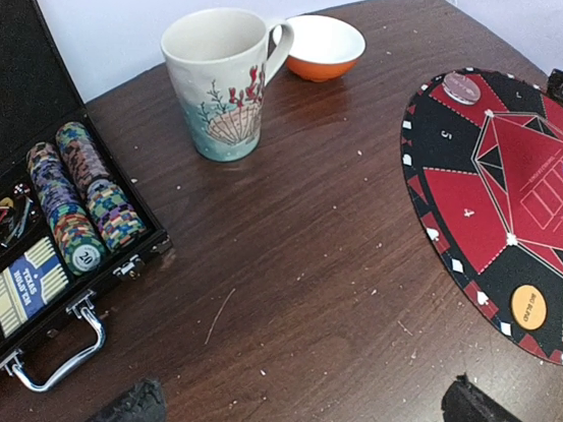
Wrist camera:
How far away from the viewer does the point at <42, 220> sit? 29.8cm.
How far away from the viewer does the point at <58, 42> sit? 33.3cm.
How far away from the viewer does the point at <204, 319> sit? 28.0cm.
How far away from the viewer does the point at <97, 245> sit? 27.9cm.
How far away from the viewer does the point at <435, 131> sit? 39.5cm.
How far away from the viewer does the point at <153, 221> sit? 29.0cm.
